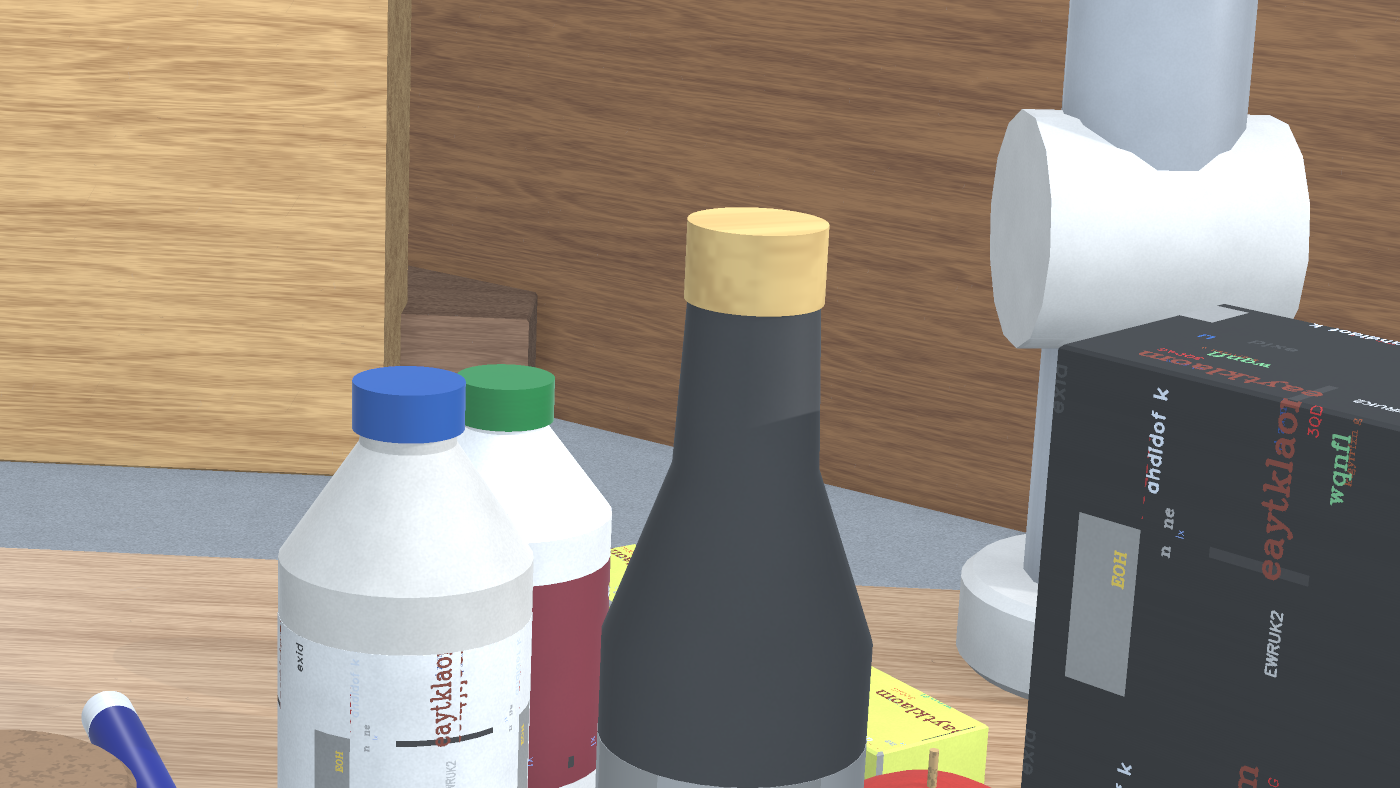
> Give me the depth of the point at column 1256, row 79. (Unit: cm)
The distance from the camera to the point at column 1256, row 79 is 329 cm.
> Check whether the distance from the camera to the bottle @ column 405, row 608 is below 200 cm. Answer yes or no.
Yes.
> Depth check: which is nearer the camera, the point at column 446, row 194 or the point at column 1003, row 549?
From the camera's viewpoint, the closer of the point at column 446, row 194 and the point at column 1003, row 549 is the point at column 1003, row 549.
